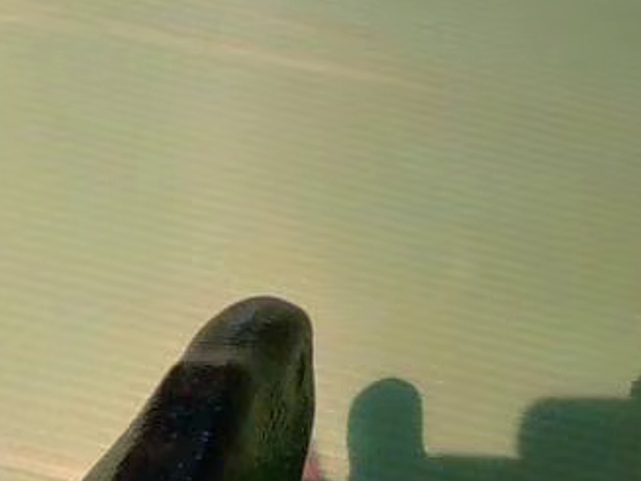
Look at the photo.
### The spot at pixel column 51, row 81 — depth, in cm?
20.2 centimetres.

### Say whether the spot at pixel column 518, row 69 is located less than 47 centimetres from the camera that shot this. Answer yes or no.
Yes.

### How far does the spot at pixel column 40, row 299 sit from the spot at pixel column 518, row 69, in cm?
12.5 centimetres.

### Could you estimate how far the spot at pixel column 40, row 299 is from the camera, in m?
0.174 metres.

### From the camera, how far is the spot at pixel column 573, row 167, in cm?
18.4 centimetres.

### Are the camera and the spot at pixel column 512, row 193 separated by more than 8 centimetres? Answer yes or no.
Yes.

